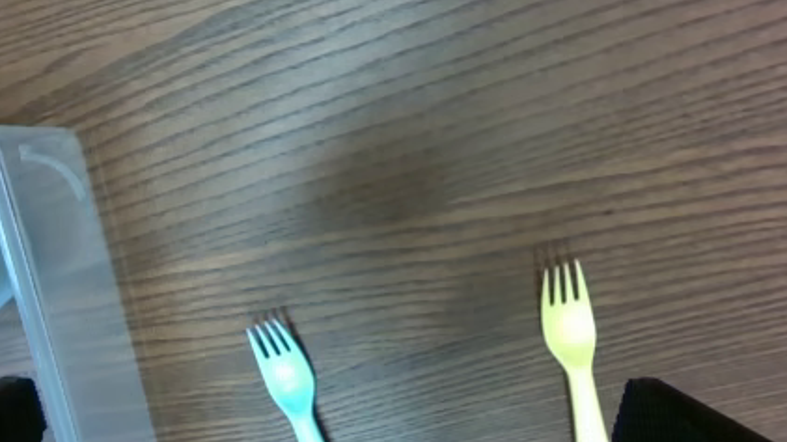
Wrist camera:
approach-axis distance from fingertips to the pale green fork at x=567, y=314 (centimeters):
17.8
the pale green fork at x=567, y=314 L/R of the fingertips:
right
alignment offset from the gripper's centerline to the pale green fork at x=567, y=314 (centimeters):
12.3 right and 11.0 down
